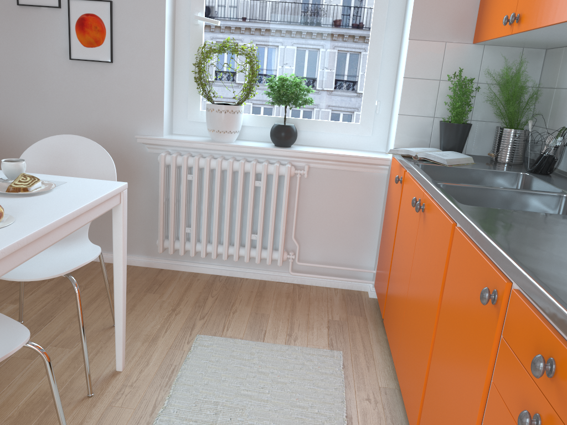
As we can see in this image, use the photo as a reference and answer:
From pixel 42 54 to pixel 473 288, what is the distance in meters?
2.60

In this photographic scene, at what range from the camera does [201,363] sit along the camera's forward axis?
2.05 m

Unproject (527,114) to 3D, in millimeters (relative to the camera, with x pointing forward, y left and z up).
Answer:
(2304, -1217, 433)

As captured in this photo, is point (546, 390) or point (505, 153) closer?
point (546, 390)

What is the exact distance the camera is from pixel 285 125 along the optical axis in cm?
271

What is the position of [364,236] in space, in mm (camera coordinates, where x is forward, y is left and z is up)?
(2836, -554, -171)

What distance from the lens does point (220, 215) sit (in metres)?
2.84

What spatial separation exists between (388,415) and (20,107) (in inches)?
100

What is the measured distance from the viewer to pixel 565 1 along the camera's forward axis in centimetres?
152

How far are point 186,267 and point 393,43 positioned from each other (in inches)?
69.5

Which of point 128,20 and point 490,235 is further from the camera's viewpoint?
point 128,20

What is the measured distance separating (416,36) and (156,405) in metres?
2.07

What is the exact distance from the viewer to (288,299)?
272cm

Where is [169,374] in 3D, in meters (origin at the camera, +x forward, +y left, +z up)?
(1.97, 0.40, -0.67)

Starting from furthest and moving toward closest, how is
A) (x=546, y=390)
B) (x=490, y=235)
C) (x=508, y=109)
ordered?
(x=508, y=109), (x=490, y=235), (x=546, y=390)

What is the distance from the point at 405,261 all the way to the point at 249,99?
1386mm

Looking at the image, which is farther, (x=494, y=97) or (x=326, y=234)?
(x=326, y=234)

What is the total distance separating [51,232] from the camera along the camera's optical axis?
1311mm

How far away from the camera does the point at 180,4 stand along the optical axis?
280 cm

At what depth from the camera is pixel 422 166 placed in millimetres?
2150

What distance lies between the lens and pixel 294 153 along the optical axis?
270cm

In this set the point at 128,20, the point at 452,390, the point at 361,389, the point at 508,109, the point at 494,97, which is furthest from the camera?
the point at 128,20

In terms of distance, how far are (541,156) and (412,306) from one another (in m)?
0.87
